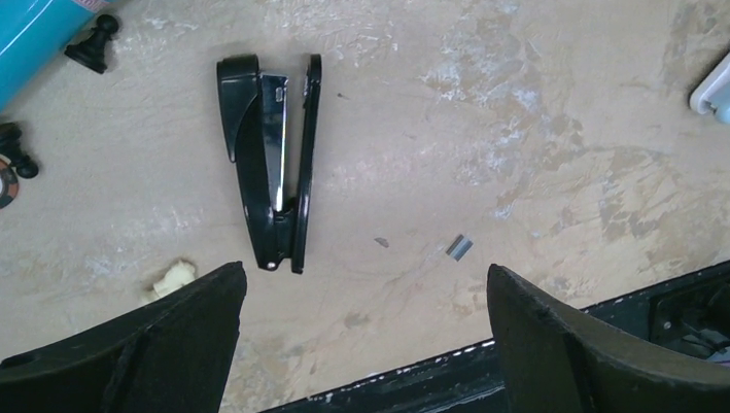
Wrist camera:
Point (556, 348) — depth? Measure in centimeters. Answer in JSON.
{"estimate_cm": 8.7}

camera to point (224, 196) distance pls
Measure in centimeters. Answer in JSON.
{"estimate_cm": 32.2}

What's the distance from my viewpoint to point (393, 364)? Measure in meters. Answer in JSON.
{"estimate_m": 0.425}

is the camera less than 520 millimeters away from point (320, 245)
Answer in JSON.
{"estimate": true}

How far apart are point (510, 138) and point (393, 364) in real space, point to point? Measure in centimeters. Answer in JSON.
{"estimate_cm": 23.6}

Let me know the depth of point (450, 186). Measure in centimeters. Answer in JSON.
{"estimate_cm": 36.6}

